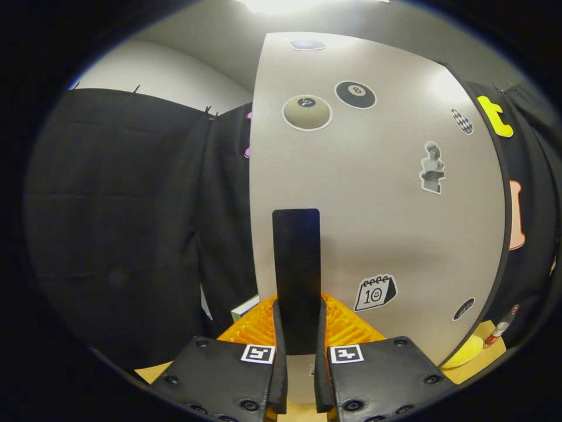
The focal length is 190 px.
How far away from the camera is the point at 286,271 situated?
0.405ft

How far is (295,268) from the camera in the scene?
12.3 cm

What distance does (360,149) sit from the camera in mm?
154

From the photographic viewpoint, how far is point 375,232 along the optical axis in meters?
0.151

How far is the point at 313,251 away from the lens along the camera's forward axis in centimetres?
12.3

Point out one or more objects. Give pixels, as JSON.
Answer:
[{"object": "small bottle", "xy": [501, 325]}, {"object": "white shoe cabinet door", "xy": [393, 223]}]

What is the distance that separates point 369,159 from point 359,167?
1.4 cm

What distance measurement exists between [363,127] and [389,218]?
0.102m

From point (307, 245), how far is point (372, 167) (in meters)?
0.100

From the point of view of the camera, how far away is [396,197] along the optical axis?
14.9cm

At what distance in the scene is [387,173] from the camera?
0.494ft

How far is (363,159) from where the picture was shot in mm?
154

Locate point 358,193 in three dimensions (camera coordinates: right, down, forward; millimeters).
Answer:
(66, -18, 154)

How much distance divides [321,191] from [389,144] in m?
0.088

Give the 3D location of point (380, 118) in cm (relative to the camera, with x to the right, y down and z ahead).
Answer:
(9.6, -10.9, 15.3)
